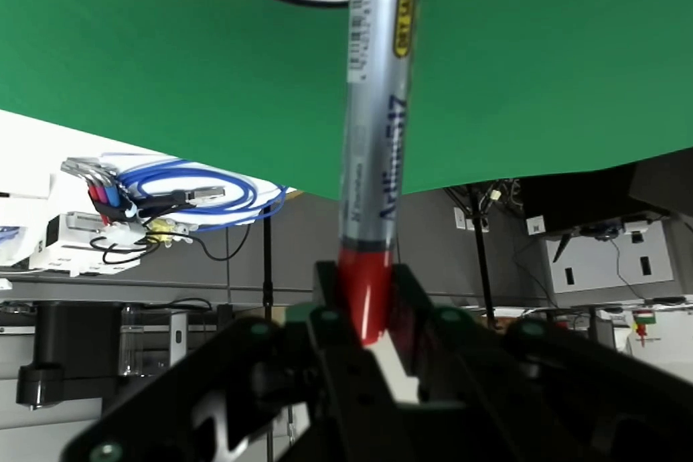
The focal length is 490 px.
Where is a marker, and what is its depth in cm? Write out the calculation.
Pixel: (374, 144)
Edges: (343, 167), (402, 171)
Size in the image = √((402 − 343)² + (171 − 167)²) = 59 px
Real size ≈ 1.7 cm
Distance from the camera = focal length × real size / size in the image = 490 × 1.7 / 59 = 14.1 cm
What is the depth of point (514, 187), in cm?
245.2
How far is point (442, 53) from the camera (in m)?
0.355
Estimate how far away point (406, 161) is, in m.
0.563
